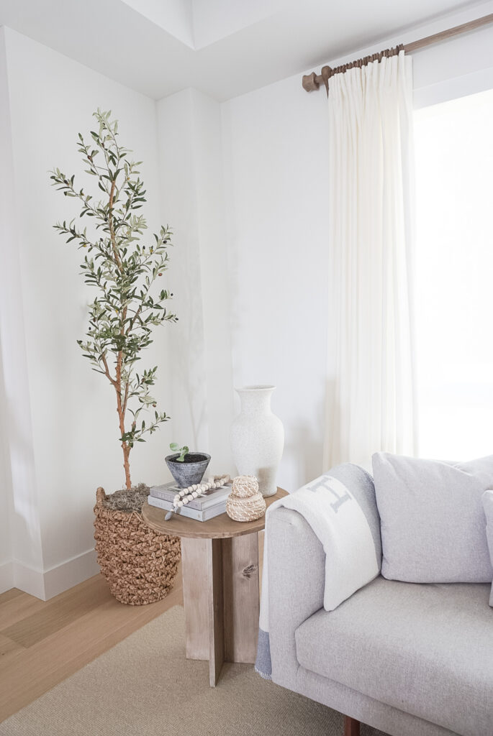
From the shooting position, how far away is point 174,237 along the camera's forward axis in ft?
9.80

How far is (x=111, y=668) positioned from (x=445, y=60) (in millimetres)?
2828

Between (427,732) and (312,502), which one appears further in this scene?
(312,502)

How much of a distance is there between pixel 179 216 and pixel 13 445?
1531mm

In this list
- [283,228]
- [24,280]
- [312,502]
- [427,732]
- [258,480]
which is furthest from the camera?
[283,228]

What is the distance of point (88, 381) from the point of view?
101 inches

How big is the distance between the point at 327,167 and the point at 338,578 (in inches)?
80.5

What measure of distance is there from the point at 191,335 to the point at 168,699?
1816 mm

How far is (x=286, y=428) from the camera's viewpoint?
2910 mm

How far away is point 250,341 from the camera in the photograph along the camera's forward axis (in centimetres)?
303

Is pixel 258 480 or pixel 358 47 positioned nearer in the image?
pixel 258 480

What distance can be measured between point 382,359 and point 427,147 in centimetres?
108

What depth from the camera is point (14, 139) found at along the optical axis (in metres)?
2.24

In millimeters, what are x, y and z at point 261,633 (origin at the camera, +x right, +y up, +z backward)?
(45, -790, -1521)

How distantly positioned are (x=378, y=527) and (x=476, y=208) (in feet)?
5.27

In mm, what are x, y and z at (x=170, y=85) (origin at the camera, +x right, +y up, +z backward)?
(-422, 1567, -2834)

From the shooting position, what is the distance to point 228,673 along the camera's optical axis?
1.78 m

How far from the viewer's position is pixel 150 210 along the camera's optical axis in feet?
9.71

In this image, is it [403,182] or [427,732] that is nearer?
[427,732]

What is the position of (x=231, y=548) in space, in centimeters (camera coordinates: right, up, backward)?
(-5, -65, -183)

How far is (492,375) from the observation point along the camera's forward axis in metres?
2.38

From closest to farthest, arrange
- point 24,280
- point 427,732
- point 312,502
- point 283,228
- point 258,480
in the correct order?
point 427,732
point 312,502
point 258,480
point 24,280
point 283,228

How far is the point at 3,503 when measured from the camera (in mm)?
2453
